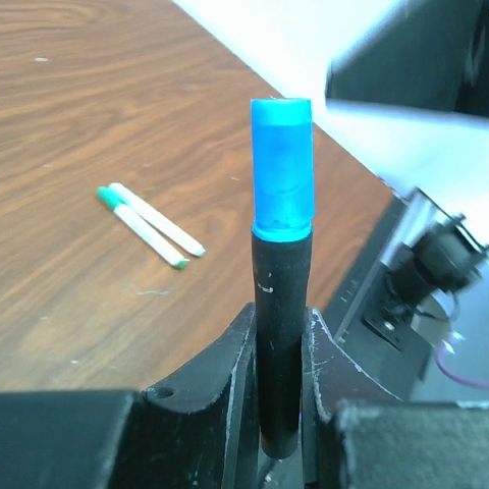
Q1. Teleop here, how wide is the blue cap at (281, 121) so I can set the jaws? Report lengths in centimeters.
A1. I'd put it at 1.5 centimeters.

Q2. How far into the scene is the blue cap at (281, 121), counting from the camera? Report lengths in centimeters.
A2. It's 9.0 centimeters away.

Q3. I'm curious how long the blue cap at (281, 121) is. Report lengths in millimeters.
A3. It comes to about 34 millimeters.

